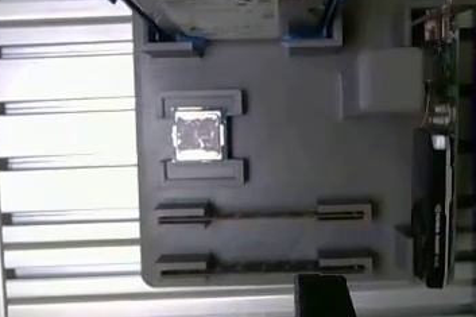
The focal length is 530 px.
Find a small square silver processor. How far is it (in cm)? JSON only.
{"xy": [198, 130], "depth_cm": 35.5}
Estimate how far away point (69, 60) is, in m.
0.37
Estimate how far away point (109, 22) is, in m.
0.37
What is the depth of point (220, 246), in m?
0.37
